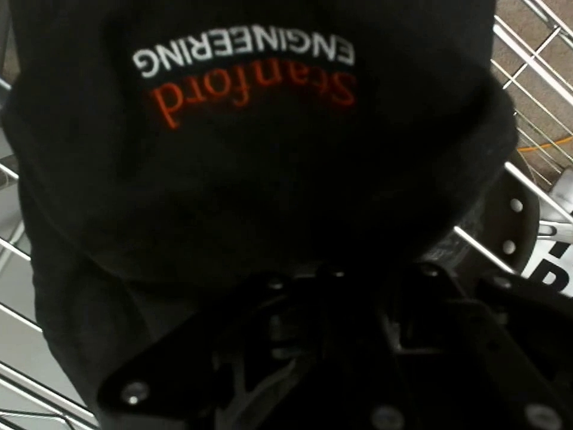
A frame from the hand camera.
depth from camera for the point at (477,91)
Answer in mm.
137 mm
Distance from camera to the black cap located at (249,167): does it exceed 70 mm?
yep
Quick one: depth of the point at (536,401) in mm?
72 mm
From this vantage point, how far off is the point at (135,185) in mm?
137 mm
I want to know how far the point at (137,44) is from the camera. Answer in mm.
128 mm
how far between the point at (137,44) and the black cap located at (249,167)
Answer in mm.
48 mm
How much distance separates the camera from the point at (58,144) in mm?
135 mm
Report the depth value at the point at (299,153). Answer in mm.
137 mm
